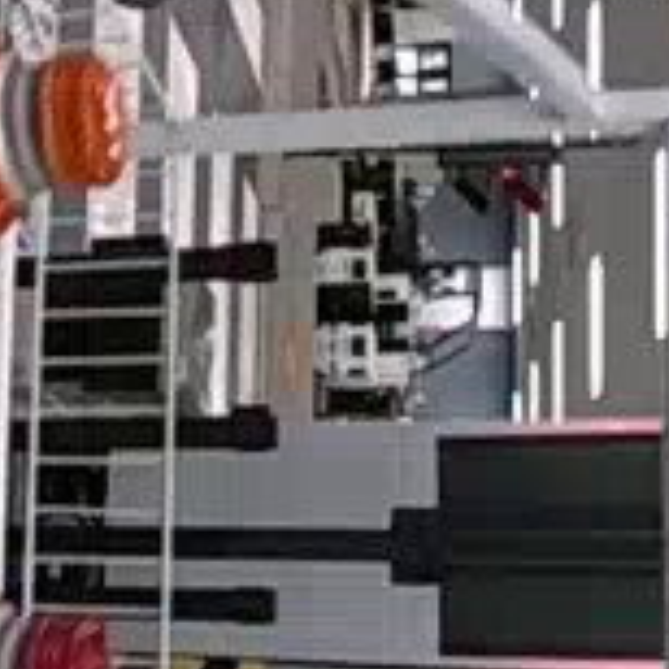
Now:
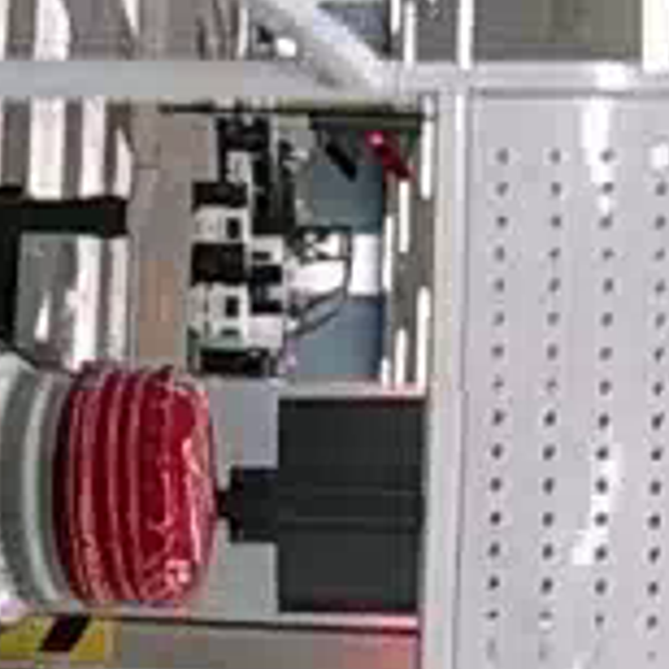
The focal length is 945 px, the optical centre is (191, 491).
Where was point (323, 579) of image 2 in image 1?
[486, 623]
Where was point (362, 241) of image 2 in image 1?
[490, 275]
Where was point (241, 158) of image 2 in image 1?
[365, 199]
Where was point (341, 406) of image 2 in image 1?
[506, 443]
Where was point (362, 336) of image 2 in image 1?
[493, 371]
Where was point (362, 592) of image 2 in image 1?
[530, 636]
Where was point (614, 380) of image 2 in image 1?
out of view
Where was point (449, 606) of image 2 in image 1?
out of view
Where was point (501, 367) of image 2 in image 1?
out of view
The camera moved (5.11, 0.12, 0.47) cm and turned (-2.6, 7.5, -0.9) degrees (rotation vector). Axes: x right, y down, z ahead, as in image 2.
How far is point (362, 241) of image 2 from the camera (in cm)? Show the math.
Same point in image 1: (490, 275)
Lens distortion: small
Corrected for the turn = (490, 275) rotated by (2.6, -7.5, 0.9) degrees = (365, 241)
Disparity in x = 365 - 362 = 3 px, too small to triangulate
Depth by eye ≈ 834.0 cm
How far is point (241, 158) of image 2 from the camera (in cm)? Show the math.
Same point in image 1: (365, 199)
Lens distortion: small
Corrected for the turn = (365, 199) rotated by (2.6, -7.5, 0.9) degrees = (246, 158)
Disparity in x = 246 - 241 = 5 px, too small to triangulate
Depth by eye ≈ 895.0 cm
